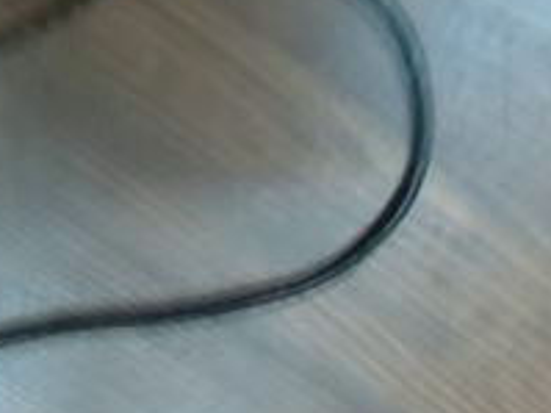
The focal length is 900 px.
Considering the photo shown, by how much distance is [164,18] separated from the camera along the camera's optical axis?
246 mm

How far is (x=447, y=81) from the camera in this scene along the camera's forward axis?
254 millimetres

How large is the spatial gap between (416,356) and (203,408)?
6.9 cm

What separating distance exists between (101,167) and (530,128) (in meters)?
0.123

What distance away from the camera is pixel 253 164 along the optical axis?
0.260 metres

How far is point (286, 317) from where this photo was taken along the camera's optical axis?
27.6 cm

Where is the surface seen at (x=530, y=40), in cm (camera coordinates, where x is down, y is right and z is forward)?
(-4.5, 6.9, 25.0)

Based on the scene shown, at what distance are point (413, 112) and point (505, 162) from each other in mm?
30

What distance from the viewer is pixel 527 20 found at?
24.9 cm

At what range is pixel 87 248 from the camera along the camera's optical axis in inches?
10.54

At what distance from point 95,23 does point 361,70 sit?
74 mm

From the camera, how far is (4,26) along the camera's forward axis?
0.808 feet

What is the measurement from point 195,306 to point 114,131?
2.31 inches

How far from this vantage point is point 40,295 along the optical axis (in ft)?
0.892

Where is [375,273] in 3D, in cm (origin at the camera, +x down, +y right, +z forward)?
(2.0, 2.9, 27.2)

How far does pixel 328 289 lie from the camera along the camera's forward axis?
27.3 centimetres

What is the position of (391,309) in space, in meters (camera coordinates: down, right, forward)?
(0.031, 0.035, 0.275)

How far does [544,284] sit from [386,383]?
5.7 centimetres
